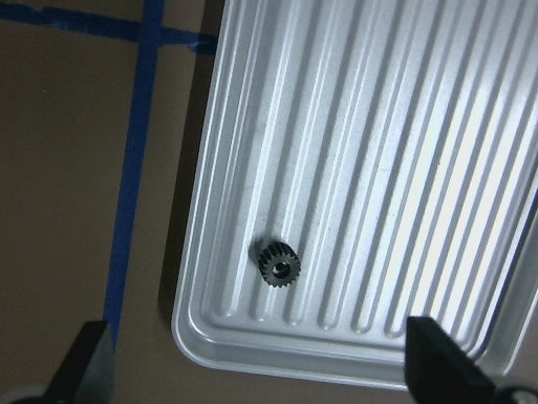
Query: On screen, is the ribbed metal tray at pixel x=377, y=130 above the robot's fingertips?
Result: Yes
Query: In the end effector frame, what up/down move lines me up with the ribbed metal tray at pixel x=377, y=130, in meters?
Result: 0.059 m up
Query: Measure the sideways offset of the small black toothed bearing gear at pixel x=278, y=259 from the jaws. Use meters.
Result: 0.018 m to the right
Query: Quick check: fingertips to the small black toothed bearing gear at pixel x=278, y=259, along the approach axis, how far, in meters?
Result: Approx. 0.092 m
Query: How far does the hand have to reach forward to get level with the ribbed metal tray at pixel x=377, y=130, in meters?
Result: Approx. 0.097 m
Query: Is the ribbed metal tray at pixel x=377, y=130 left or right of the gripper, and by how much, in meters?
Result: 0.068 m to the right
